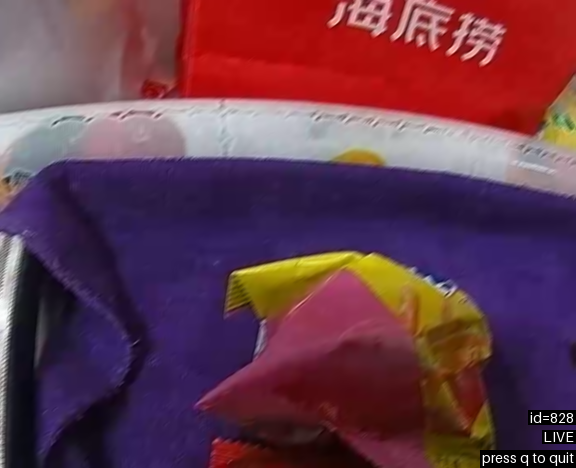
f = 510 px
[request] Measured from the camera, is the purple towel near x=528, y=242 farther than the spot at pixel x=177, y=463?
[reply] Yes
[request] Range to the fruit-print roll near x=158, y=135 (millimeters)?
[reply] 197
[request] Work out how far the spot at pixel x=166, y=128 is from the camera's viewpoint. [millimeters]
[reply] 198
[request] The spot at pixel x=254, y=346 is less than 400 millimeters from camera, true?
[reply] Yes
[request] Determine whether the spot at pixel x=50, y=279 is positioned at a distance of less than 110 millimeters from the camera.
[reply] No
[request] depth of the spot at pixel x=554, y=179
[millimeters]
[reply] 263
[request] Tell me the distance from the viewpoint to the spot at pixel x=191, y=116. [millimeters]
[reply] 204
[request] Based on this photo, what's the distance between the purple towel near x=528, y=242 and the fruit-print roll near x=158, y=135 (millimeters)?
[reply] 195
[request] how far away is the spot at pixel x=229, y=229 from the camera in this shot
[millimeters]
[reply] 209
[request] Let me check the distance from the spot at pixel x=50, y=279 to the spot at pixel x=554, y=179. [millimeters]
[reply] 260
